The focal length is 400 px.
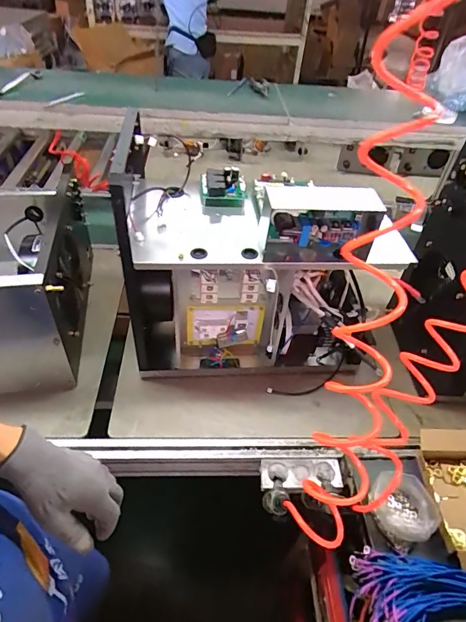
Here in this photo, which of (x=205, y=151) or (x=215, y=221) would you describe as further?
(x=205, y=151)

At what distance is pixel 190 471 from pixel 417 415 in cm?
50.1

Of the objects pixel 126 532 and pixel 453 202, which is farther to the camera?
pixel 126 532

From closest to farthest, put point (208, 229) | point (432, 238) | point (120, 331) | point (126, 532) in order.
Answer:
point (208, 229) < point (432, 238) < point (120, 331) < point (126, 532)

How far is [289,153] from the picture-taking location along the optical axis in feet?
5.936

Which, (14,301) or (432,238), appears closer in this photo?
(14,301)

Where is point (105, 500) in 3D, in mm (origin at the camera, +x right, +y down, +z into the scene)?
(-147, 218, 462)

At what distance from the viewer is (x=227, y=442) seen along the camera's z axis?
2.628ft

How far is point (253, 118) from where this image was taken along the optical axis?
969mm

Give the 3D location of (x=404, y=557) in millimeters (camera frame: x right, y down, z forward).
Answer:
(277, 398, 650)

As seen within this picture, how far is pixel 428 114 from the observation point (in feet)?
3.552

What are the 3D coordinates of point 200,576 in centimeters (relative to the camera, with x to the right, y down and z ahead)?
(-10.2, 83.3, 126.2)

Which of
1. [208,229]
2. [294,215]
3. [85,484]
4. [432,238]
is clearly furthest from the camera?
[432,238]

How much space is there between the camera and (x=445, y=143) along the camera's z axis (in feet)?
3.699

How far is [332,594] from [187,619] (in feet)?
1.802

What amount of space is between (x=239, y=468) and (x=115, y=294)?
57.2 cm

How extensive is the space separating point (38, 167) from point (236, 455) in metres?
2.090

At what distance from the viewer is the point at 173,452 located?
77.5 centimetres

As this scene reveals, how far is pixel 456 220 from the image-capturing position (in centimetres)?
80.7

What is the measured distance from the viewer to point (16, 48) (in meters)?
2.006

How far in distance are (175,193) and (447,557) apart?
79.4 centimetres

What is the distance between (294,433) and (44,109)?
3.048ft

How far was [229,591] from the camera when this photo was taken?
122.5 centimetres
